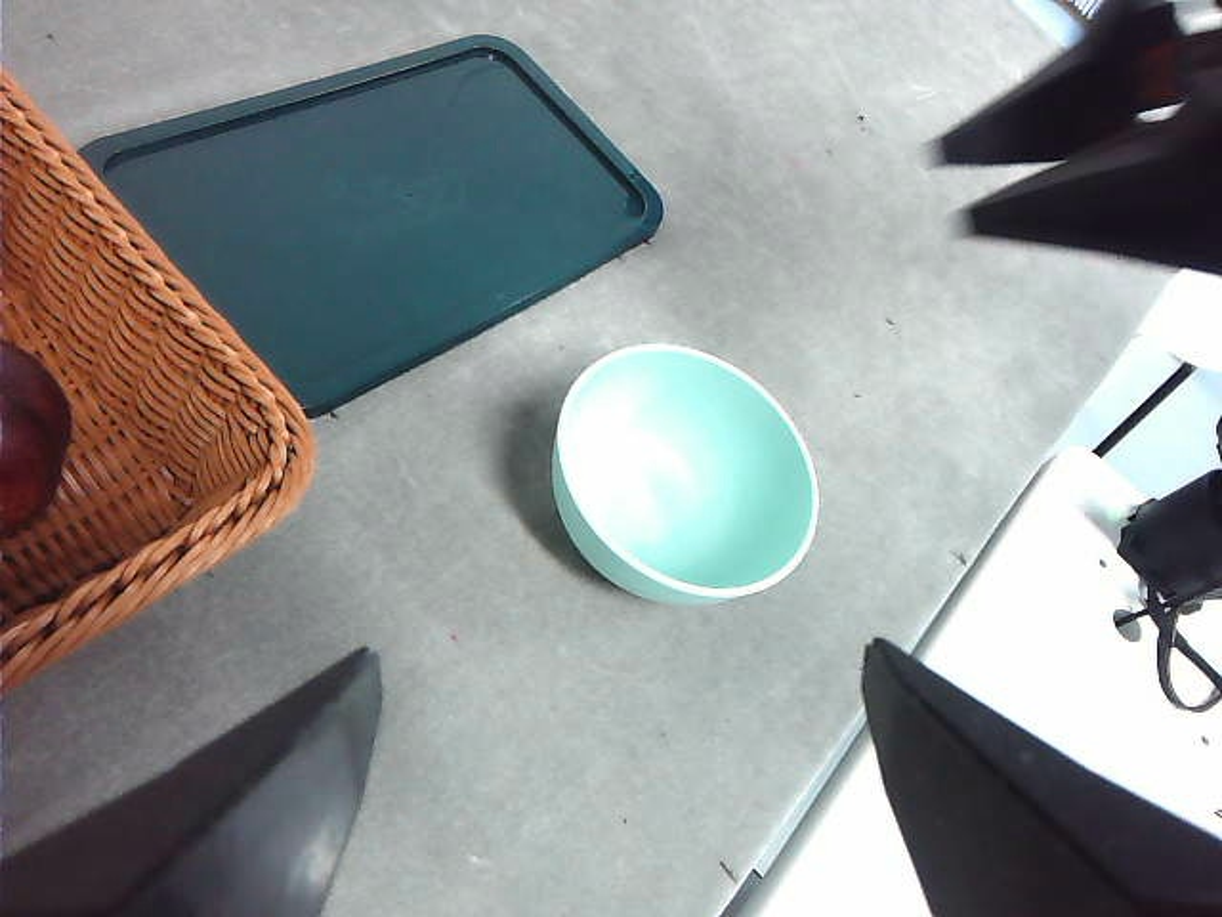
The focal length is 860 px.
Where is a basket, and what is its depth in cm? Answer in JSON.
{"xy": [134, 421], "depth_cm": 32.9}
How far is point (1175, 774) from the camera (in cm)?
45.9
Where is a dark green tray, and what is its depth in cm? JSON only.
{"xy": [361, 191], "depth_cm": 43.7}
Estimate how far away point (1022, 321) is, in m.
0.61
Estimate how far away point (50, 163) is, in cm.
31.2
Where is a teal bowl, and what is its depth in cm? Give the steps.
Position in the image: (688, 472)
Edge pixels: (552, 474), (816, 474)
Span in pixels = 816 - 552 = 264 px
Actual span ≈ 12.0 cm
Depth = focal length · actual span / span in pixels = 860 · 12.0 / 264 = 39.1 cm
